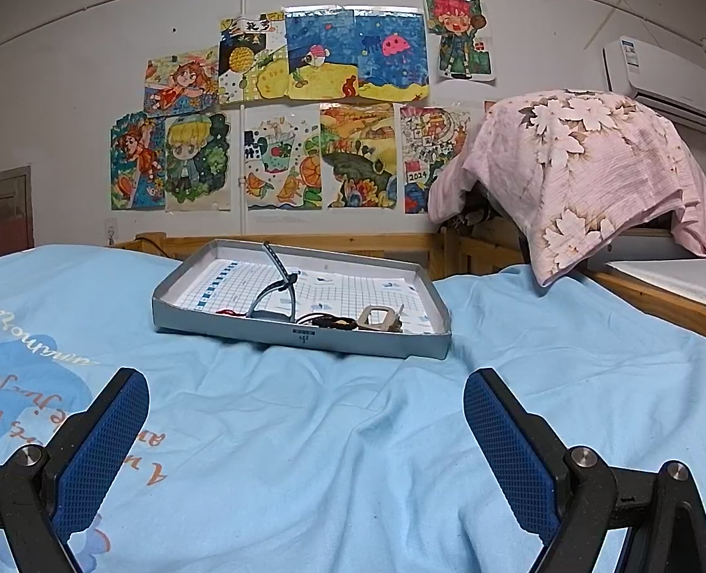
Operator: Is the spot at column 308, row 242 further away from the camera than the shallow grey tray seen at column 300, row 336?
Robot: Yes.
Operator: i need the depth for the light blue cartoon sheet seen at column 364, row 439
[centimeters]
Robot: Roughly 26.3 cm.
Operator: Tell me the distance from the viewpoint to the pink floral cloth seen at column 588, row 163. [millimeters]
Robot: Roughly 531 mm.
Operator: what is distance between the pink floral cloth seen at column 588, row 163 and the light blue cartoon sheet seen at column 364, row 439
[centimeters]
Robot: Roughly 54.6 cm.
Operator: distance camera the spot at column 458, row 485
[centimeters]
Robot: Roughly 20.8 cm.
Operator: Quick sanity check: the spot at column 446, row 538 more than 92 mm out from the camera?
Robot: Yes.
